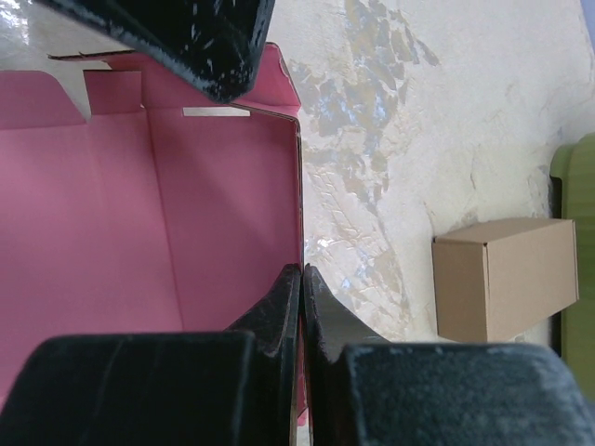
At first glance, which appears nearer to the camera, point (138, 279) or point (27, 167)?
point (27, 167)

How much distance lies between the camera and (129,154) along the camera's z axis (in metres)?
0.193

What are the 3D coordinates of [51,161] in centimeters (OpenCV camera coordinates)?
(-12.3, -3.3, 17.6)

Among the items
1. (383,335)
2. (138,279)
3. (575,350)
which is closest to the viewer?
(138,279)

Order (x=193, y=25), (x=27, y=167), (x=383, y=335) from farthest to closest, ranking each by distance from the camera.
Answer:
(x=383, y=335)
(x=27, y=167)
(x=193, y=25)

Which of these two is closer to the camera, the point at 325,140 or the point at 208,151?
the point at 208,151

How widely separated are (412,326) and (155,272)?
0.736ft

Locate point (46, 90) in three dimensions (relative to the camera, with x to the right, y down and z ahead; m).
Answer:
(-0.123, -0.066, 0.171)

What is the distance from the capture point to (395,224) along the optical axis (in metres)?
0.313

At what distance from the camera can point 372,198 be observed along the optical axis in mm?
298

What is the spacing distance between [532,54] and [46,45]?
501 millimetres

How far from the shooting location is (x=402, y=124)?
0.316 metres

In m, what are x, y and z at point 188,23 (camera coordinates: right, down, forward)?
(-0.025, -0.044, 0.078)

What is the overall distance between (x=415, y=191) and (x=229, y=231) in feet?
0.660

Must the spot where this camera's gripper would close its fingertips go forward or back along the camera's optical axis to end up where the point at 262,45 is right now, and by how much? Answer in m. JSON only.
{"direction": "back", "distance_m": 0.060}

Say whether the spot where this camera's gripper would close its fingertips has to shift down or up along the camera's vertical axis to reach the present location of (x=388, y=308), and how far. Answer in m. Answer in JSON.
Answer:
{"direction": "down", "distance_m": 0.049}

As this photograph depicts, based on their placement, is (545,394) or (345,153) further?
(345,153)

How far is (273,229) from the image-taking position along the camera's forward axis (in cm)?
16.0

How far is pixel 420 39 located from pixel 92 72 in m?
0.276

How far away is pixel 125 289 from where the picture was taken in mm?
203

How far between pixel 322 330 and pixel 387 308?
242 millimetres

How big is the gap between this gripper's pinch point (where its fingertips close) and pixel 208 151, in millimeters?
73

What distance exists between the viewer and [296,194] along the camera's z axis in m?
0.140

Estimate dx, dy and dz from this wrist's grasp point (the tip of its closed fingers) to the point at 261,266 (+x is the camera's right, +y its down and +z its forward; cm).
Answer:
(-1.9, 0.0, 2.4)

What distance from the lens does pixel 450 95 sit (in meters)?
0.354

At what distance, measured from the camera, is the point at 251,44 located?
0.286 feet

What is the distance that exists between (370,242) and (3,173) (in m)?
0.235
